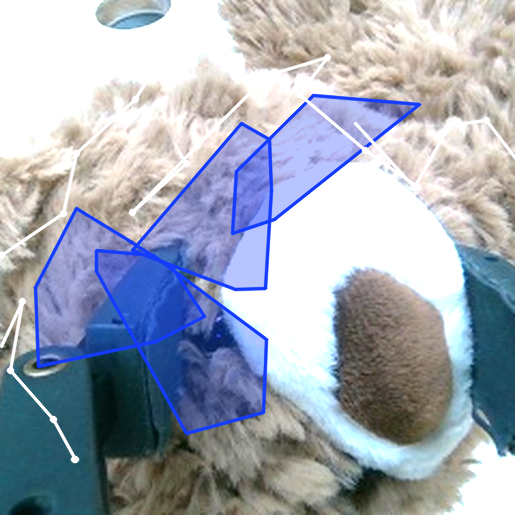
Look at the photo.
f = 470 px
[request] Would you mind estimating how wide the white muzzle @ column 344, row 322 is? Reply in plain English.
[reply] The white muzzle @ column 344, row 322 is approximately 4.6 centimetres in width.
